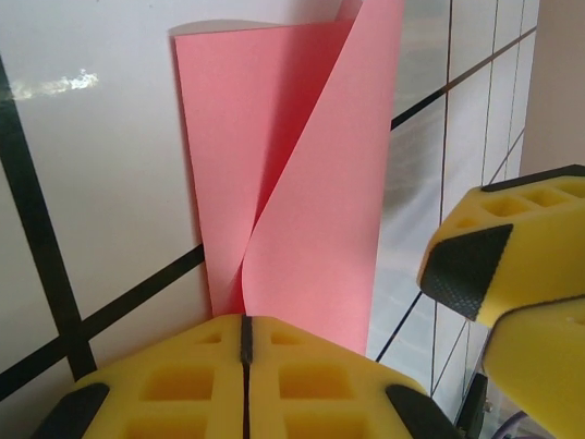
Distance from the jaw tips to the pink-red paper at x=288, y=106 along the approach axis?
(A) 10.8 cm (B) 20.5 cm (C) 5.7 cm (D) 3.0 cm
(D) 3.0 cm

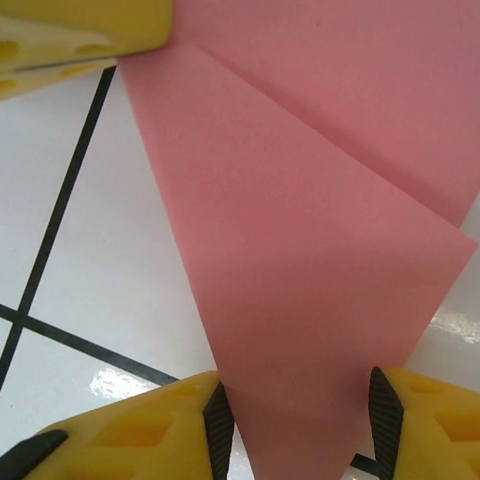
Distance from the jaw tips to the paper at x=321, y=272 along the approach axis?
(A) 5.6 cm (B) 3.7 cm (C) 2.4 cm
(C) 2.4 cm

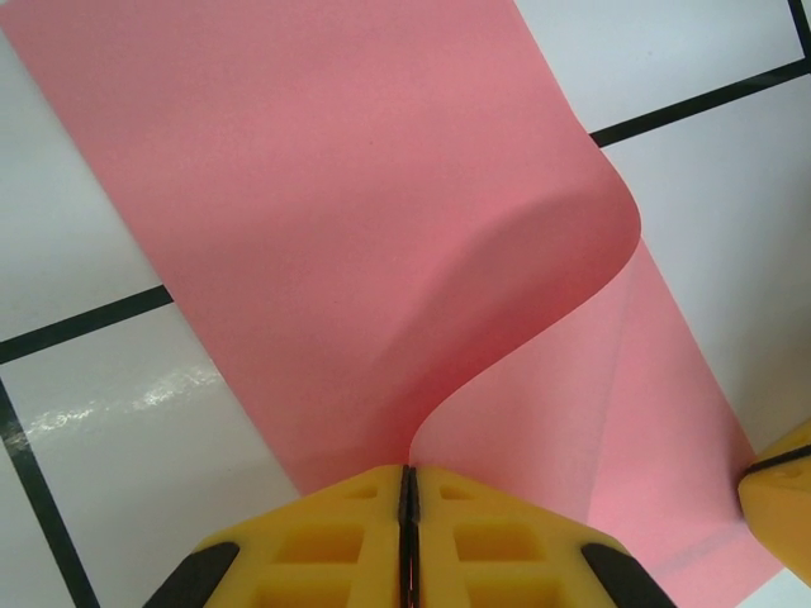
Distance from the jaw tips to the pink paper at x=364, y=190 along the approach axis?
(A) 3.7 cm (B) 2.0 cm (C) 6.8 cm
(A) 3.7 cm

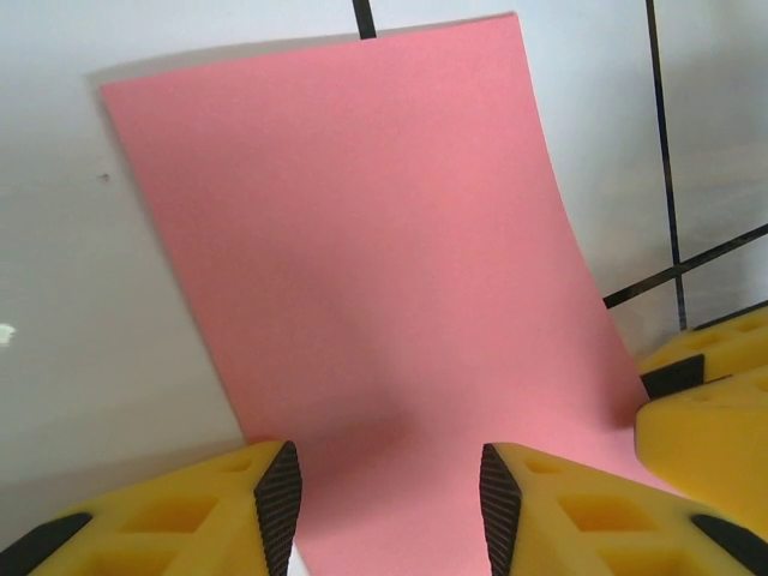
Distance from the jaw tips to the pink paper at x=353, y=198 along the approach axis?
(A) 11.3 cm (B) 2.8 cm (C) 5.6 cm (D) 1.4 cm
(B) 2.8 cm

